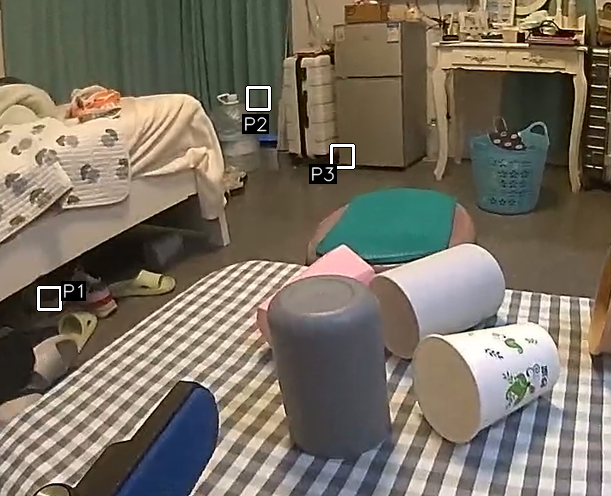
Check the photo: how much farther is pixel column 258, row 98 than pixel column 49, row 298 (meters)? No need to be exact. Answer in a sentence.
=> The depth of pixel column 258, row 98 minus the depth of pixel column 49, row 298 comes out to 2.0 meters.
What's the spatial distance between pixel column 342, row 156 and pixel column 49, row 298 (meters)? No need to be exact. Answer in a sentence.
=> Measured point to point, pixel column 342, row 156 and pixel column 49, row 298 are 1.9 meters apart.
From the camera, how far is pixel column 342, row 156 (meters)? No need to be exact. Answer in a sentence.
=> The camera is separated from pixel column 342, row 156 by 3.0 meters.
